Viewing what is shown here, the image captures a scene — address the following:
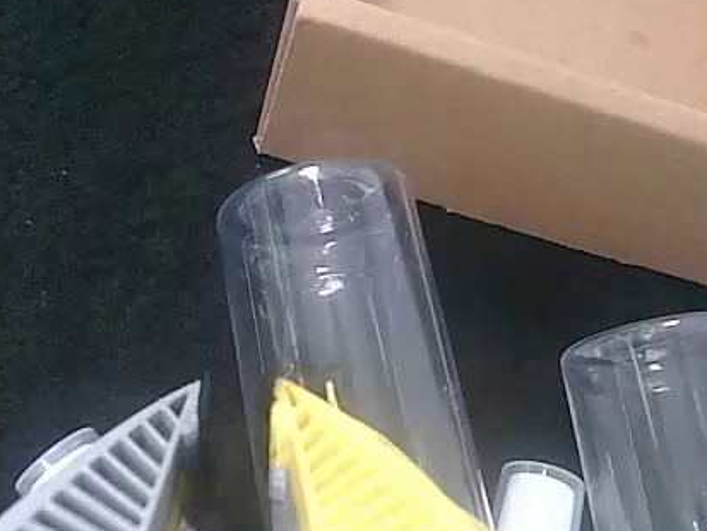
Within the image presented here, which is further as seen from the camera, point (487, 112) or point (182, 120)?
point (182, 120)

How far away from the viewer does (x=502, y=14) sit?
0.236 metres

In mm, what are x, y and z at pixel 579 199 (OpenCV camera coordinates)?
(50, -14, 178)

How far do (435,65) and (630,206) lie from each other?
5.9 cm

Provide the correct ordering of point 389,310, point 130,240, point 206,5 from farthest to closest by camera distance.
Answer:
1. point 206,5
2. point 130,240
3. point 389,310

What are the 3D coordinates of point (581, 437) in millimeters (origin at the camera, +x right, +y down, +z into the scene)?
(50, 38, 174)

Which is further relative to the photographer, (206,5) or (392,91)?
(206,5)

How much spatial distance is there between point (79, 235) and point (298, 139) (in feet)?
0.183

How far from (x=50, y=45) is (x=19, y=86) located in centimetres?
1.5

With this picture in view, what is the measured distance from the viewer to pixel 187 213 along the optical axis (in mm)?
187

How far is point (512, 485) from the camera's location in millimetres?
170

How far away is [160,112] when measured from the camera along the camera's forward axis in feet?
0.649

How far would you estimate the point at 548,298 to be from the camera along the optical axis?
0.660 ft

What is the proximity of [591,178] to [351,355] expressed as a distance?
0.067 m

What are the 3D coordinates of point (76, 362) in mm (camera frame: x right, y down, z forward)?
(-61, 21, 166)

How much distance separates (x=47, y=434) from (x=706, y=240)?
5.95 inches

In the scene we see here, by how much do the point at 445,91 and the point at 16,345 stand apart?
0.344 ft

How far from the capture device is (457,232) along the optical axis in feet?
0.664

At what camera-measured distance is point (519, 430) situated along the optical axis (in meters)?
0.183

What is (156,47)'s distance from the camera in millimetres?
207

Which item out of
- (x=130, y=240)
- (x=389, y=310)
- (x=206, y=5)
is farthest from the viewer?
(x=206, y=5)

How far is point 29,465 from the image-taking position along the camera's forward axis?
154 mm
